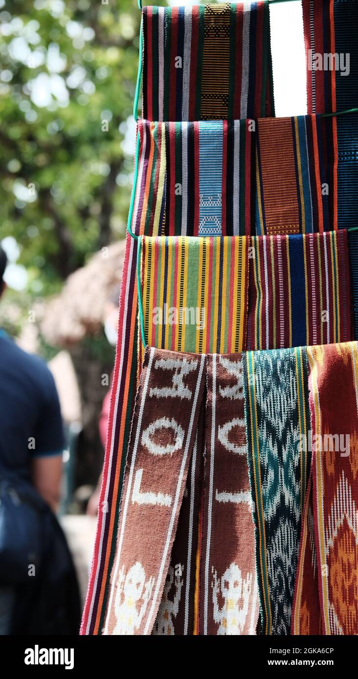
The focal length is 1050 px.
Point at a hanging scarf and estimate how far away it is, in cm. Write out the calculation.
Location: (162, 504)
Edge pixels: (180, 632), (192, 355)
Size in pixels = √((192 - 180)² + (632 - 355)²) = 277 px
Real size ≈ 49.2 cm
Distance from the camera = focal length × real size / size in pixels = 1050 × 49.2 / 277 = 186.5 cm
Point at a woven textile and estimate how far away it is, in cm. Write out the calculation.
Location: (277, 475)
Edge pixels: (277, 350), (277, 633)
Size in pixels = 633 - 350 = 283 px
Real size ≈ 49.8 cm
Distance from the camera = focal length × real size / size in pixels = 1050 × 49.8 / 283 = 184.8 cm
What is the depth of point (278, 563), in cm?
181.7
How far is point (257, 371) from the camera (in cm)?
187.3
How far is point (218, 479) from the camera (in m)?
1.864
